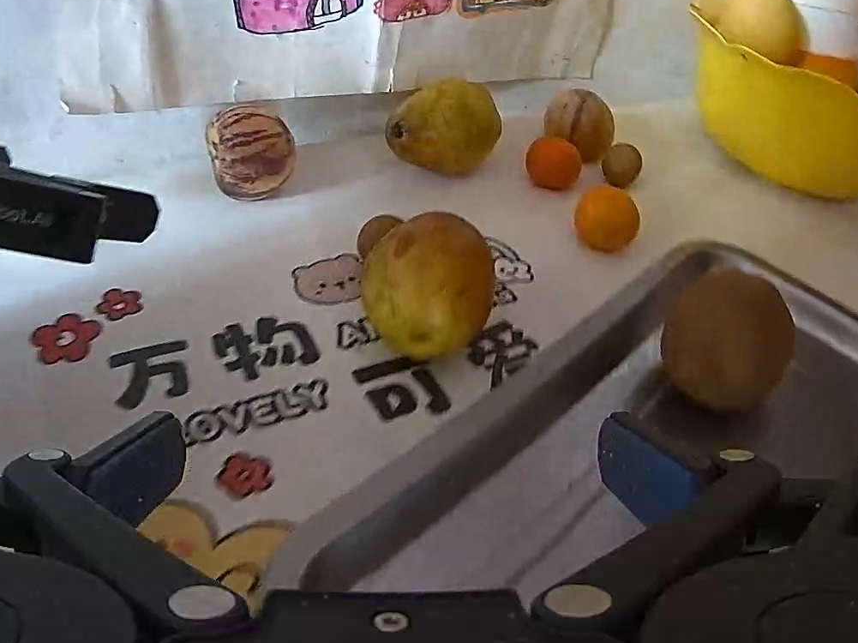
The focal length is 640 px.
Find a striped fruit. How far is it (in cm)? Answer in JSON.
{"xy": [253, 153], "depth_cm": 32.3}
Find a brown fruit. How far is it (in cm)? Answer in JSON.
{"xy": [729, 328], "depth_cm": 22.9}
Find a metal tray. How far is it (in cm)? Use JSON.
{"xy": [853, 375], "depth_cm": 25.8}
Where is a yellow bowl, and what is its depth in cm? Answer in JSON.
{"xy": [795, 127], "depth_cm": 35.7}
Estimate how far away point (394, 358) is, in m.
0.263
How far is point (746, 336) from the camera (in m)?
0.226
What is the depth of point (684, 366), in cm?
23.7
